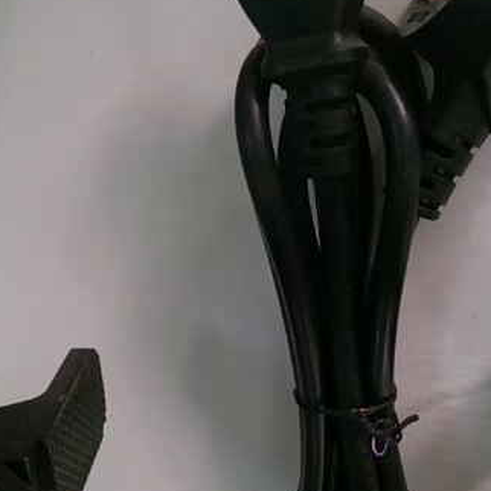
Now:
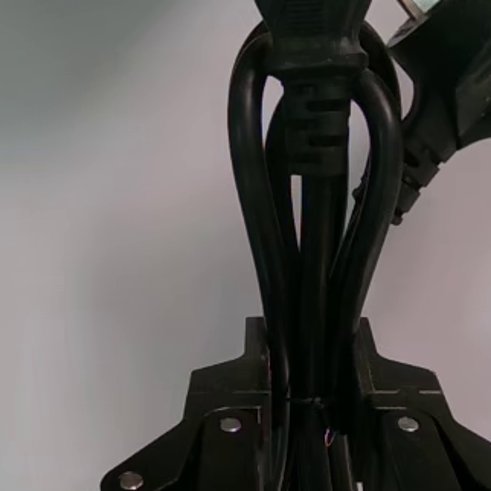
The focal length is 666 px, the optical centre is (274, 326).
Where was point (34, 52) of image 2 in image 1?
out of view
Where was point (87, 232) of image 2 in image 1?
out of view
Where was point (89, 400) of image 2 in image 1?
out of view
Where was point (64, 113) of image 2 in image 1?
out of view
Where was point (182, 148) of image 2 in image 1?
out of view
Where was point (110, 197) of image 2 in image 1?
out of view
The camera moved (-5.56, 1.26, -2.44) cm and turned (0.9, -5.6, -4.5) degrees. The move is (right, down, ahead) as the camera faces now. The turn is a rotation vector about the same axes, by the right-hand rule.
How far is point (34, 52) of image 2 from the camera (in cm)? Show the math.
Match in image 1: out of view, so can't triangulate
Estimated depth ≈ 24.4 cm
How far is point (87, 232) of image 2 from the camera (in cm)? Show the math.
Match in image 1: out of view, so can't triangulate
Estimated depth ≈ 25.6 cm
